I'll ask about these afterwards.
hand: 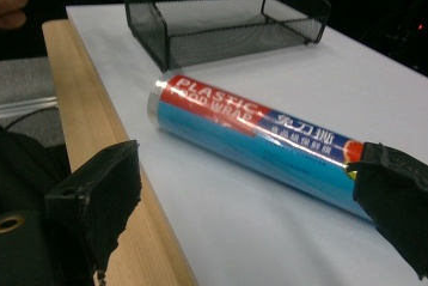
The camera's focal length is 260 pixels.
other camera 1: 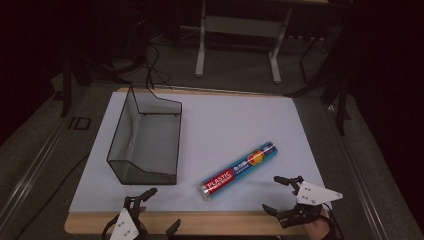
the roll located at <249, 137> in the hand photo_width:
5.7 centimetres
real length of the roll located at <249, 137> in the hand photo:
18.5 centimetres
